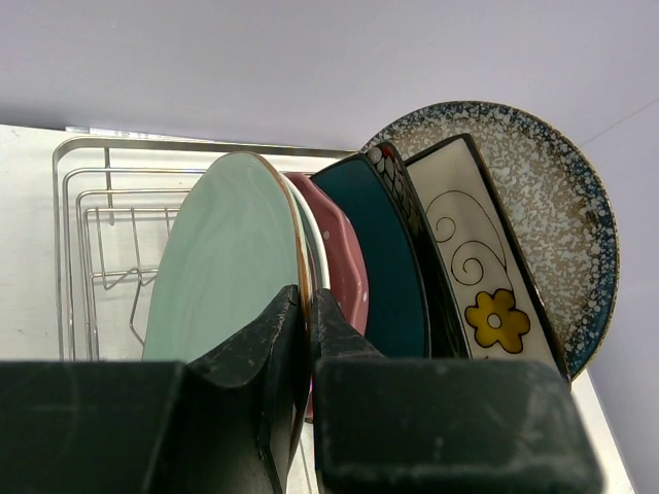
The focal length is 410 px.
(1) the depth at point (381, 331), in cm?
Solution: about 28.4 cm
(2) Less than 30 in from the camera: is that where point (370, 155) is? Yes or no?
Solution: yes
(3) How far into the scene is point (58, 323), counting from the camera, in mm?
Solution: about 342 mm
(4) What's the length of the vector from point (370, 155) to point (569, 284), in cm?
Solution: about 17.4 cm
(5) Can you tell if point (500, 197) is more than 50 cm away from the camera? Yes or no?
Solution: no
